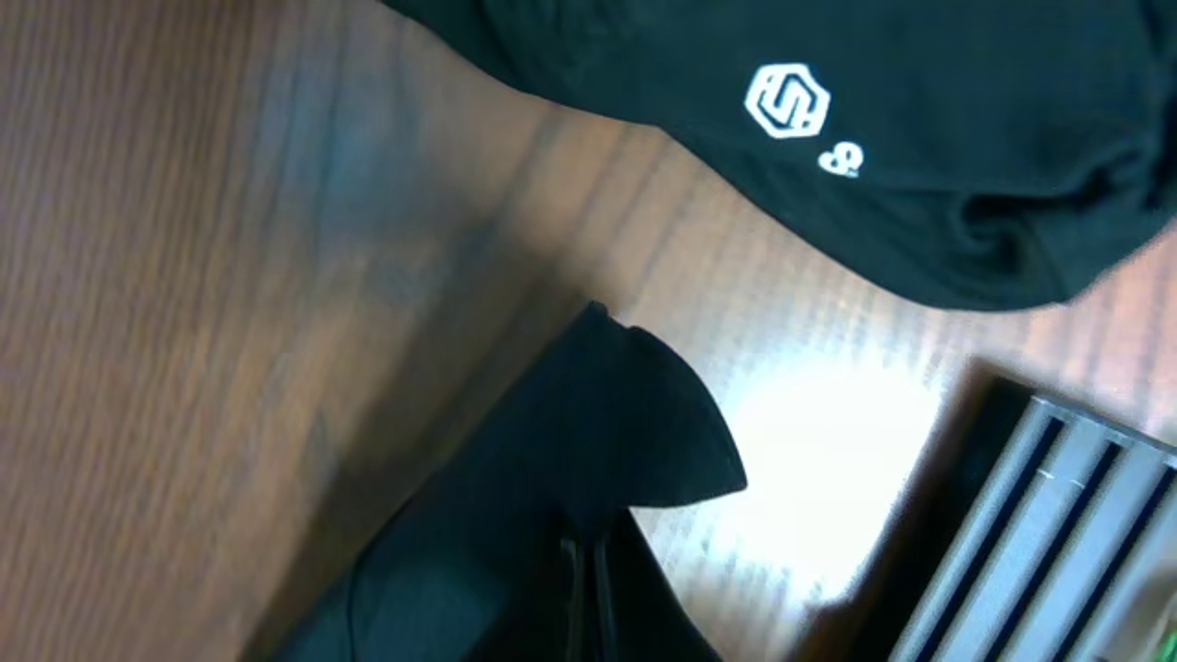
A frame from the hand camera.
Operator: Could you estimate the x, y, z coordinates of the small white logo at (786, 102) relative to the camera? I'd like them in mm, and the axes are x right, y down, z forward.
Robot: (60, -66, 174)
